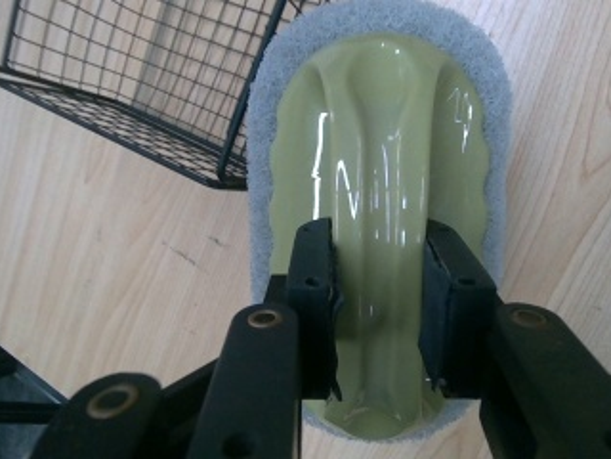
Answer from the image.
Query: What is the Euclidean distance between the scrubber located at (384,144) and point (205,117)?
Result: approximately 19.8 centimetres
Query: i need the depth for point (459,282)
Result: approximately 7.5 centimetres
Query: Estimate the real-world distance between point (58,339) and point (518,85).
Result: approximately 36.1 centimetres
